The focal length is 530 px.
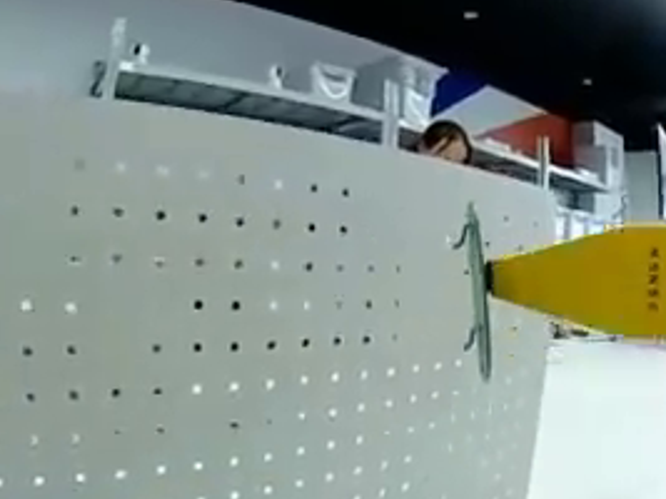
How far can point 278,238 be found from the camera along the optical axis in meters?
0.337

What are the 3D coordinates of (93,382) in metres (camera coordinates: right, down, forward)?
(-0.137, 0.074, 0.271)

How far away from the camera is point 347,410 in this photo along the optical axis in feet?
1.223

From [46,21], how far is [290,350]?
2.817 meters

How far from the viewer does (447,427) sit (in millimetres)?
435

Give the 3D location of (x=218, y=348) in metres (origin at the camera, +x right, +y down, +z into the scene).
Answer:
(-0.071, 0.060, 0.315)

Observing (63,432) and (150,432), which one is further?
(150,432)

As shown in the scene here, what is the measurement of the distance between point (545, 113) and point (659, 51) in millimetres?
1464

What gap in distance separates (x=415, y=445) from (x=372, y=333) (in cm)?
11.3

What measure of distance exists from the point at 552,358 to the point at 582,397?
516mm

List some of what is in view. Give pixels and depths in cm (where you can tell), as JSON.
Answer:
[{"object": "white perforated mounting plate", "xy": [96, 348], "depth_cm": 27.3}, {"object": "green hook", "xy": [475, 295]}]

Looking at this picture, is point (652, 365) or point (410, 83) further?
point (410, 83)

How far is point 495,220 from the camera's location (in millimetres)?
459

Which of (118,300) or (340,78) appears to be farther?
(340,78)

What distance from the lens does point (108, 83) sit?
198.3 cm

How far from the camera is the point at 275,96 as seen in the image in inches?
98.98

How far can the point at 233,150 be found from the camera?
0.318m

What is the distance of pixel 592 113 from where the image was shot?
4.571 m
